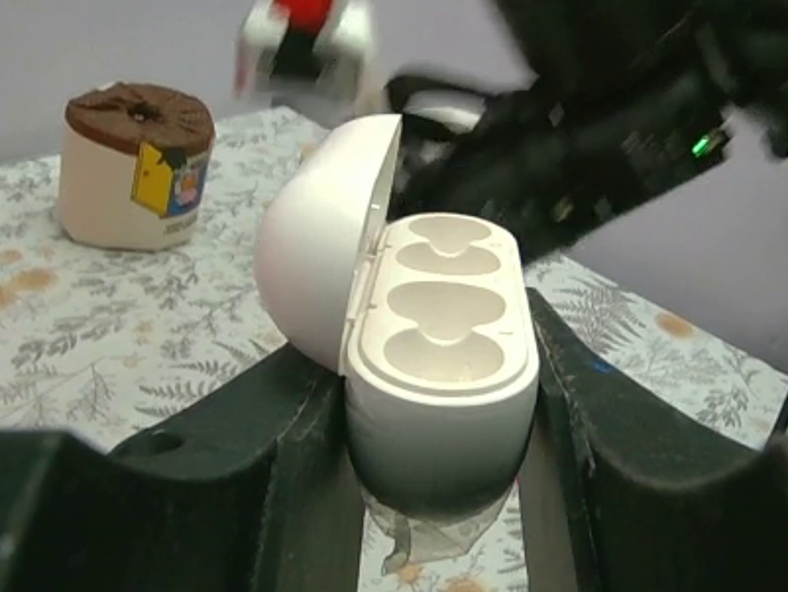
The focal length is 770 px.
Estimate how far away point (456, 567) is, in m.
0.467
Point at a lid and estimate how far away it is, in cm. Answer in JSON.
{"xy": [319, 231], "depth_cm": 9.7}
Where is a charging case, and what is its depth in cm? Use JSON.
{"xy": [411, 307], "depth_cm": 10.7}
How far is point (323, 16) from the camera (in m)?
0.244
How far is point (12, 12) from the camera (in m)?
0.713
